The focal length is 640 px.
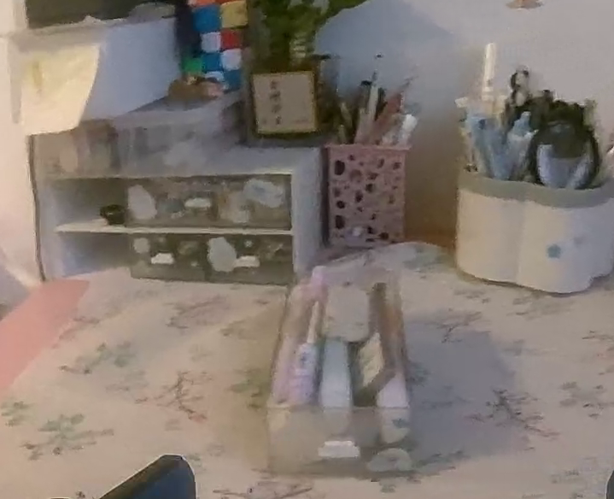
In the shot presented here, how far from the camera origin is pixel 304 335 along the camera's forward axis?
33.7cm

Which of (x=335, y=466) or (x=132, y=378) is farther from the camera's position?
(x=132, y=378)

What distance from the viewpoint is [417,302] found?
47.9 cm

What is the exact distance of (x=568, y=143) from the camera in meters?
0.466

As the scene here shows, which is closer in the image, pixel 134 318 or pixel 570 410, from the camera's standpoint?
pixel 570 410

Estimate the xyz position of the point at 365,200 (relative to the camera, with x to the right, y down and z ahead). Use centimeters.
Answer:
(5.1, -4.4, 57.0)

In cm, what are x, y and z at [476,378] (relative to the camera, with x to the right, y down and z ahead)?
(10.5, 7.9, 38.0)

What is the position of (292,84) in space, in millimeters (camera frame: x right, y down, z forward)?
(-15, -140, 527)

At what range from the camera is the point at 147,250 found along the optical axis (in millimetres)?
519

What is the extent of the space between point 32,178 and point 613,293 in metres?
0.498

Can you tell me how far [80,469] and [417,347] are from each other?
22.9 cm

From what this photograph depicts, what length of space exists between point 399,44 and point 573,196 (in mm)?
228

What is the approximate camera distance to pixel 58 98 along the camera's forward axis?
43.1cm

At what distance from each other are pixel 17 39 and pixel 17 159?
9.84 inches

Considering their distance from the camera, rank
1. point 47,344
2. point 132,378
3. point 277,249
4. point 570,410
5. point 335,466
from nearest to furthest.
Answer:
point 335,466
point 570,410
point 132,378
point 47,344
point 277,249

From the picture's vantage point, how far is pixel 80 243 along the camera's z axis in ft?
1.771

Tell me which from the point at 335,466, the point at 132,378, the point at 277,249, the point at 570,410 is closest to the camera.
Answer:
the point at 335,466

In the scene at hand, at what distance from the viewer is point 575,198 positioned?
443mm

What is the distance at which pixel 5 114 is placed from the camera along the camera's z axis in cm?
64.0

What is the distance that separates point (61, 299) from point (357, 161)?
0.280 metres

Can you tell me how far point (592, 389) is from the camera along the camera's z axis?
1.167 ft

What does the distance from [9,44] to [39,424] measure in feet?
0.920

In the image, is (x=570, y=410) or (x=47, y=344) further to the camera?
(x=47, y=344)
